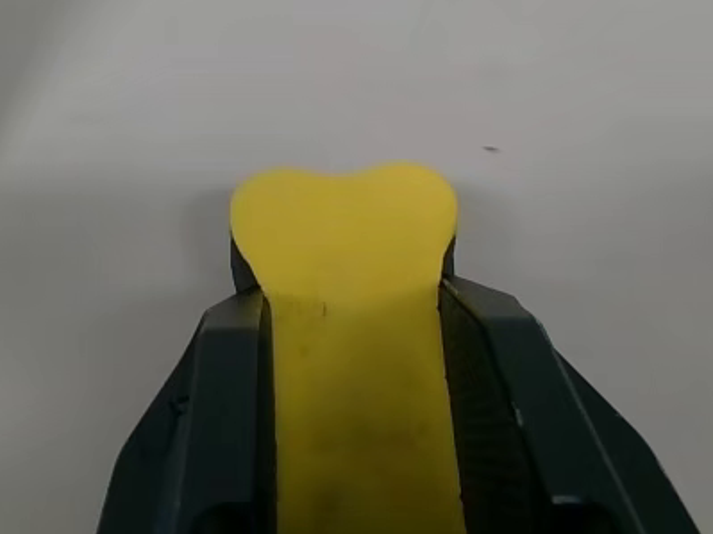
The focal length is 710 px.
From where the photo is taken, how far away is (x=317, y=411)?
8.8 cm

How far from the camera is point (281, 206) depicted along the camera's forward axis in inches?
3.93

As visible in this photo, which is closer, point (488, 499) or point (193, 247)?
point (488, 499)

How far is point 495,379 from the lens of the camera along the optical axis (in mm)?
73

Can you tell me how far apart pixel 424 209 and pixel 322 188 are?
1.5 cm

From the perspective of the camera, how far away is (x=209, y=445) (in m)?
0.064

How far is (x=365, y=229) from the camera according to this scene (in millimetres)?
100

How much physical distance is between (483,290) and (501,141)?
48 mm

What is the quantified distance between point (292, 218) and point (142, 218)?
3.4 cm

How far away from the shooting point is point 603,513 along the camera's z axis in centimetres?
6.4

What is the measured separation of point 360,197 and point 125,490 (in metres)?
0.055

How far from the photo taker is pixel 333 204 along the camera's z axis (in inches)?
4.00

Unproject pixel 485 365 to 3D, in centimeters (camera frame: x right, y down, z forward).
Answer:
(1.3, 1.0, 7.6)

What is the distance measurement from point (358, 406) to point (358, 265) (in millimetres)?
19

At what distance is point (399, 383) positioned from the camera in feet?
0.297

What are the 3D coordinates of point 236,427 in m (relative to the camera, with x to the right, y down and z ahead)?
(-0.011, 0.015, 0.065)

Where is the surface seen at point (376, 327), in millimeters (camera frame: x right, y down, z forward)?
(2, 8, 93)

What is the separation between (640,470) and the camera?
2.69 inches

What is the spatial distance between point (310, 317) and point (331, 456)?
0.018 metres
